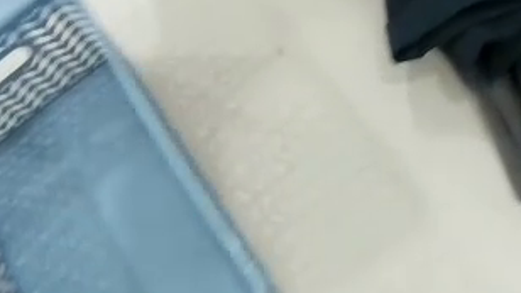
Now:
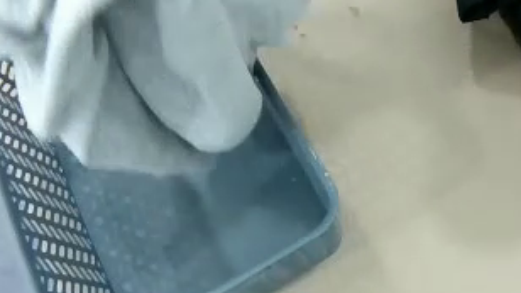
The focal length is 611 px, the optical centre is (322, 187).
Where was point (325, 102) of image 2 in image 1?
[255, 157]
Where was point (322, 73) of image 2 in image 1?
[249, 125]
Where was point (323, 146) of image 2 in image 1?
[256, 206]
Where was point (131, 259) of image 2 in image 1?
out of view
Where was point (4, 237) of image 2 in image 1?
out of view
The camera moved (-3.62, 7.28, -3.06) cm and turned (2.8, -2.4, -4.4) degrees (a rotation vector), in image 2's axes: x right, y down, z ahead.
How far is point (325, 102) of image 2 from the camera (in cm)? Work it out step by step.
Same point in image 1: (255, 157)
Lens distortion: small
Without the rotation = (255, 157) rotated by (-2.8, 2.4, 4.4) degrees = (282, 183)
Parallax in y = 183 − 102 = 81 px
Pixels from centre = 183 − 187 = -4 px
Depth = (focal length × move down − pixels from centre × move ahead) ÷ parallax = (611 × 7.28 − (-4) × (-3.06)) ÷ 81 = (4448.08 − 12.24) ÷ 81 = 4435.84 ÷ 81 = 54.8 cm
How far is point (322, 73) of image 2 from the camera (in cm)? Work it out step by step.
Same point in image 1: (249, 125)
Lens distortion: small
Without the rotation = (249, 125) rotated by (-2.8, 2.4, 4.4) degrees = (279, 151)
Parallax in y = 151 − 73 = 78 px
Pixels from centre = 151 − 187 = -36 px
Depth = (focal length × move down − pixels from centre × move ahead) ÷ parallax = (611 × 7.28 − (-36) × (-3.06)) ÷ 78 = (4448.08 − 110.16) ÷ 78 = 4337.92 ÷ 78 = 55.6 cm
